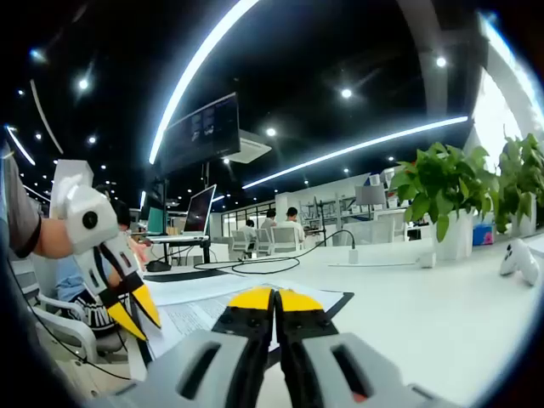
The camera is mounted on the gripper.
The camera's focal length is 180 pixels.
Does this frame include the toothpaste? Nope.
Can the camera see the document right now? Yep.
